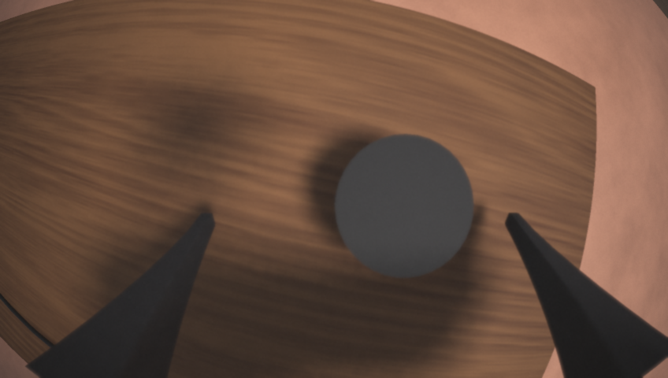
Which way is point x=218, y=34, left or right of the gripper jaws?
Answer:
left
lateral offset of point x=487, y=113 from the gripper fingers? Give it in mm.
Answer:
right by 56 millimeters
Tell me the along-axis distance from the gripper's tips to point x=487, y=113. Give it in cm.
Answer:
3.9 centimeters
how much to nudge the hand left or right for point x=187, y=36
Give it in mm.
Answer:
left by 81 millimeters
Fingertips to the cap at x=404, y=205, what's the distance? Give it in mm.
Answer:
18 millimeters
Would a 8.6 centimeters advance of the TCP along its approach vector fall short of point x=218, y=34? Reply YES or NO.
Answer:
NO
